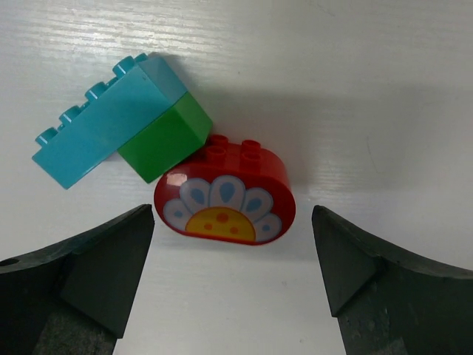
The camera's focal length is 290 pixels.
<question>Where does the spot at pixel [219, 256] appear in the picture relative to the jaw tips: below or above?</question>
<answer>below</answer>
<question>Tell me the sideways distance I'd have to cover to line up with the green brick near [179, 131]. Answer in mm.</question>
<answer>19 millimeters left</answer>
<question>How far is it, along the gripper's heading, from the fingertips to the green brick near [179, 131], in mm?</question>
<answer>6 millimeters</answer>
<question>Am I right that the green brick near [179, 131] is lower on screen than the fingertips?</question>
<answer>no</answer>
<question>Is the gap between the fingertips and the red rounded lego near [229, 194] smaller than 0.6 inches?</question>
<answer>no</answer>
